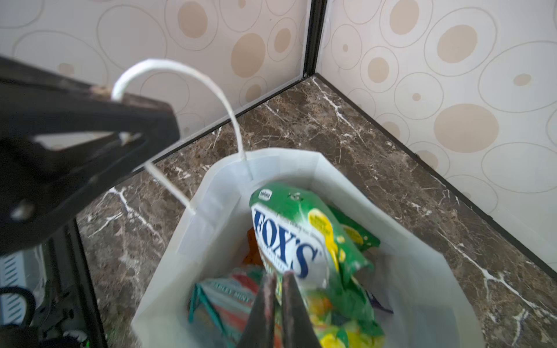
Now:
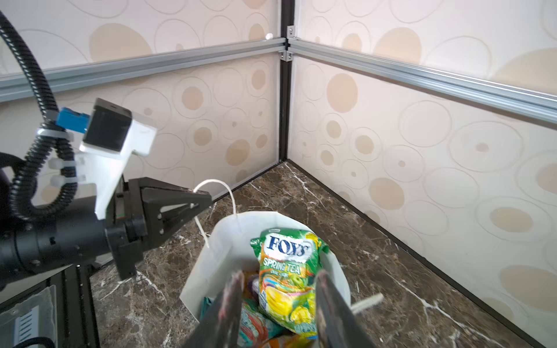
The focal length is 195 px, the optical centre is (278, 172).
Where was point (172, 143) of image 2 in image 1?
[143, 27]
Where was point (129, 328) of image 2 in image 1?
[123, 271]
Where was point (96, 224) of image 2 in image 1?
moved
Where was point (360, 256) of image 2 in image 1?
[407, 210]
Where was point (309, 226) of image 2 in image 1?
[342, 166]
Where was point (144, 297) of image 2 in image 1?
[138, 237]
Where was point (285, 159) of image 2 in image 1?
[313, 73]
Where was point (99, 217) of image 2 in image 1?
out of view
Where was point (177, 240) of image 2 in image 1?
[173, 173]
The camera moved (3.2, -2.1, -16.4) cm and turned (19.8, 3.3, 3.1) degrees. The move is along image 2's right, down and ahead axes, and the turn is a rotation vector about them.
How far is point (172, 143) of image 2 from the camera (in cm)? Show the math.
Same point in image 1: (143, 27)
Lens distortion: small, but non-square pixels can throw off triangulation
Estimated depth ~ 55.2 cm
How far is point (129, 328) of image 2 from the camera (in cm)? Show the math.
Same point in image 1: (123, 271)
Lens distortion: small, but non-square pixels can throw off triangulation
Estimated depth ~ 43.5 cm
